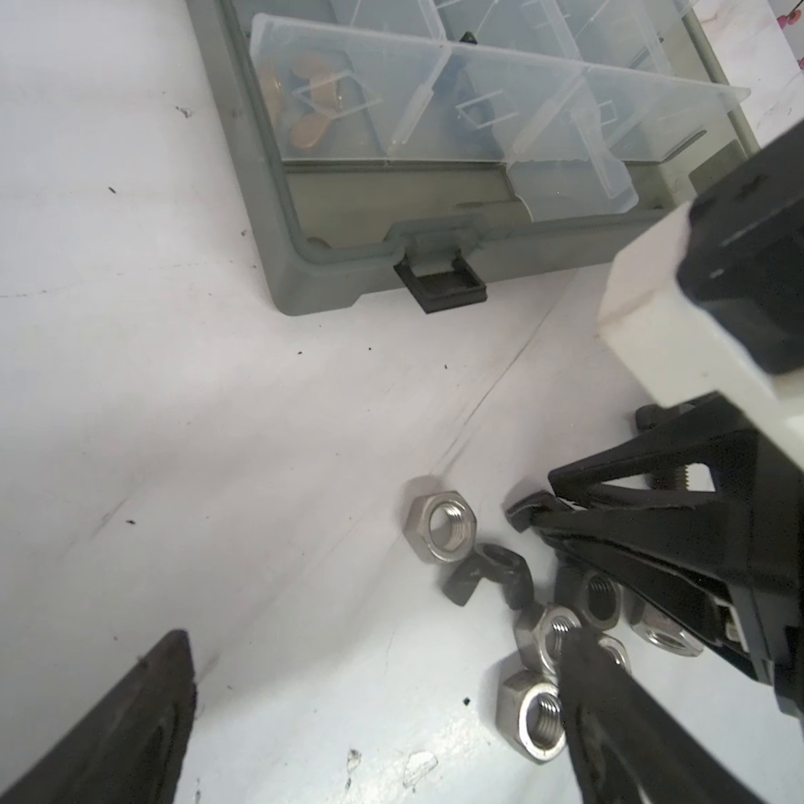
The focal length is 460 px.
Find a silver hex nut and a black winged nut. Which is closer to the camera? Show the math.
Silver hex nut: pixel (440, 528), depth: about 17.2 cm
Black winged nut: pixel (525, 511), depth: about 19.4 cm
Comparison: 17.2 < 19.4
Answer: silver hex nut
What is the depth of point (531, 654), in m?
0.175
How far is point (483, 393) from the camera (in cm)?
20.7
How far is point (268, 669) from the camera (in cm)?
14.5
